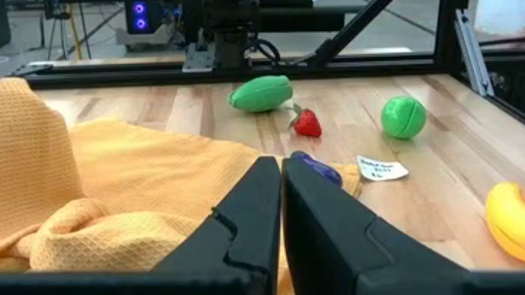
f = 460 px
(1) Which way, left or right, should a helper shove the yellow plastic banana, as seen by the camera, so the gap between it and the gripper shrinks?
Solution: Left
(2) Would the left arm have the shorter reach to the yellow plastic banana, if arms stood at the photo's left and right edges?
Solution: No
